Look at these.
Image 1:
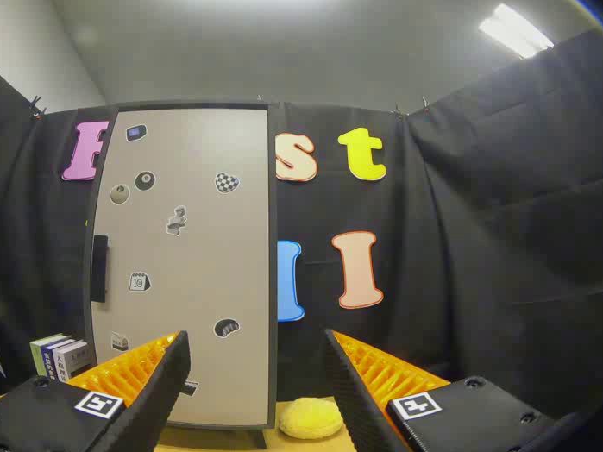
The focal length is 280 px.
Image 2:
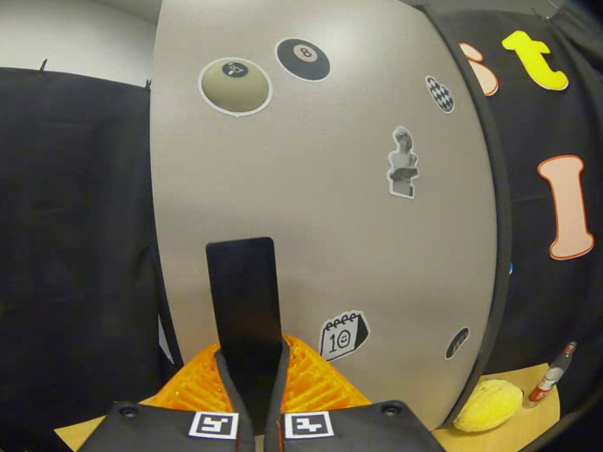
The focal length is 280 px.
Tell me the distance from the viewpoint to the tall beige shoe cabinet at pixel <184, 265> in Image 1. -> 48.1cm.
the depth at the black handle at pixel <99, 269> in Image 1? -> 42.8cm.
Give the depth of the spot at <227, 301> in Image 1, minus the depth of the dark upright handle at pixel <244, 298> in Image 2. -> 36.9cm.
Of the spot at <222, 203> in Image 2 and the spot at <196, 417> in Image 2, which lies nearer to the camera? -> The spot at <196, 417> in Image 2.
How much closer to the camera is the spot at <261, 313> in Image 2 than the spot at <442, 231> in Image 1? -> 78.8cm.
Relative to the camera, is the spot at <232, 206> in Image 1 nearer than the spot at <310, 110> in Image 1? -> Yes.
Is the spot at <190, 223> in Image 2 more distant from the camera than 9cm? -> Yes.
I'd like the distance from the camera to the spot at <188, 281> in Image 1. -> 47.8cm.
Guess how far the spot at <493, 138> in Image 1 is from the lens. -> 73.1cm.
